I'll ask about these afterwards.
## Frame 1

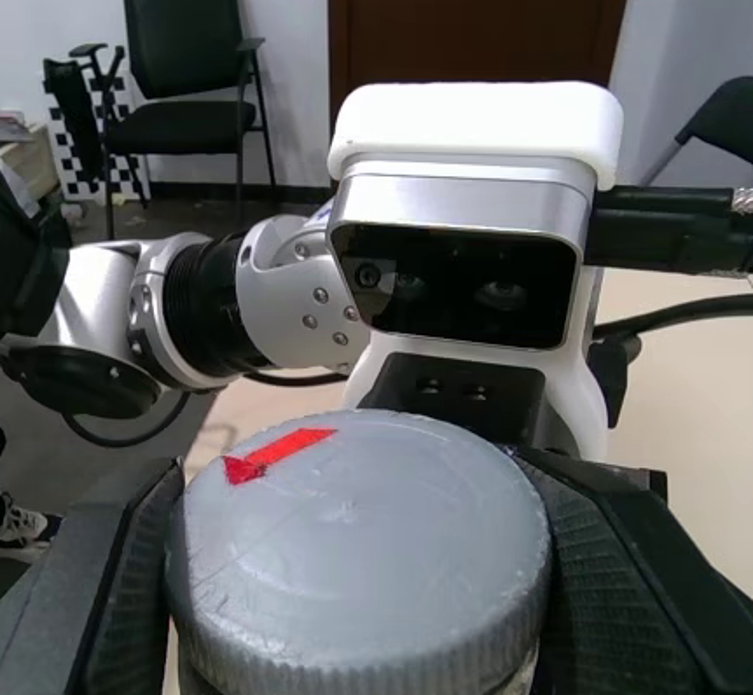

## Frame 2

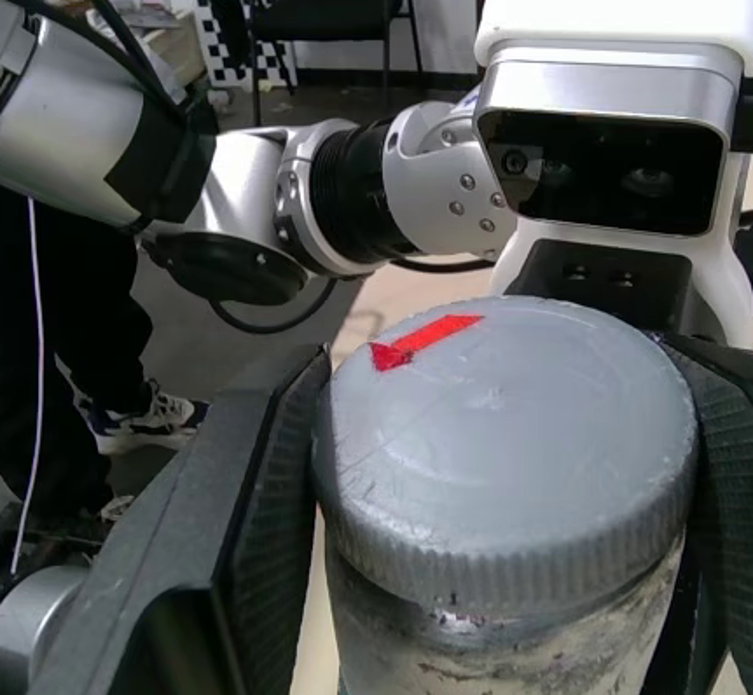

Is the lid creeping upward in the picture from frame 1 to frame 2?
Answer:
Yes
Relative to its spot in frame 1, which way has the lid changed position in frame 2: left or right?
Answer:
Right
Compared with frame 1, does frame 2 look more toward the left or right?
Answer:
Left
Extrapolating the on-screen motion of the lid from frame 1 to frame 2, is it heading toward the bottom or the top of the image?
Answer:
The top
